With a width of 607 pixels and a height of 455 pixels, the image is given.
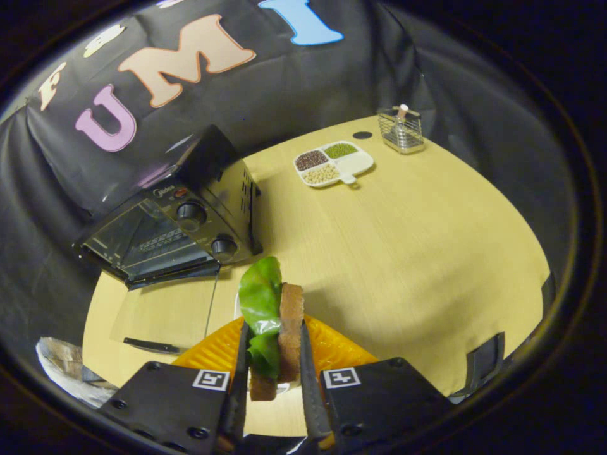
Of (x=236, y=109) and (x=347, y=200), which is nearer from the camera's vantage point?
(x=347, y=200)

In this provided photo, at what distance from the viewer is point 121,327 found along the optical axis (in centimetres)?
28.5

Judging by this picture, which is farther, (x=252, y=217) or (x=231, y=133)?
(x=231, y=133)

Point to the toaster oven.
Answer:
[176,221]

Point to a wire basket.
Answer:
(400,129)

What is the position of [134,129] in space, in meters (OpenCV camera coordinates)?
(-0.575, -0.418, 0.470)

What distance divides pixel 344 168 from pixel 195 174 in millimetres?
286

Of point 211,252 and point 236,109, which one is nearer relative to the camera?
point 211,252

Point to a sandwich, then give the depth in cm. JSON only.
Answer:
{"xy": [277, 328], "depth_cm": 11.1}

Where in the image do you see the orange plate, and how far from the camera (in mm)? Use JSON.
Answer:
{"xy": [334, 351], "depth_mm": 89}

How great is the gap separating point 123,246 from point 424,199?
60.7cm

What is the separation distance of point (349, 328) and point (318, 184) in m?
0.29

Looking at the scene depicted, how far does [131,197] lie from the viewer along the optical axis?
188 mm

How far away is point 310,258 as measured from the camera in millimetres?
304

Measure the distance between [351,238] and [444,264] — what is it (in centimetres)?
15.3

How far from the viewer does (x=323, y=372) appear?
6.5 centimetres

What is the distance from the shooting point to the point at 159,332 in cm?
26.8

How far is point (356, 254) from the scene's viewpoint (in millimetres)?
289

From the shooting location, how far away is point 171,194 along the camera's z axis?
0.20 m

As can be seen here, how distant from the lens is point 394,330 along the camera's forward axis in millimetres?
212

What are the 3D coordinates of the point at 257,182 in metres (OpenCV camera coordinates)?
(-0.105, -0.121, 0.468)
